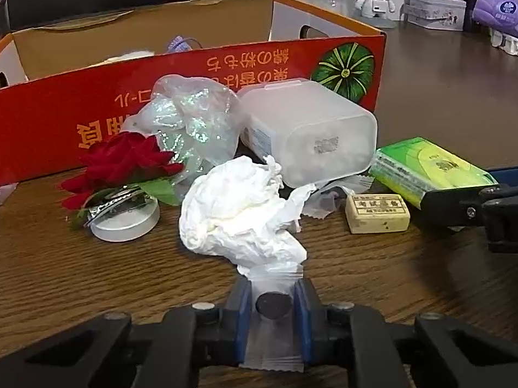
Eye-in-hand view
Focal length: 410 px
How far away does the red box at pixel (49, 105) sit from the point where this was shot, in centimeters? 22.6
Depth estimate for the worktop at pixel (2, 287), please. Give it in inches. 6.7
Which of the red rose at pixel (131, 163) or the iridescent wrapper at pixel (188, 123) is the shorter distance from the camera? red rose
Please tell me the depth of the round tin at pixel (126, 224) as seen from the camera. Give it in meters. 0.198
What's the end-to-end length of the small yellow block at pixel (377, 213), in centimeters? 3.4
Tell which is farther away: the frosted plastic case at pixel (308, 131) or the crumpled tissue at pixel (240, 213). frosted plastic case
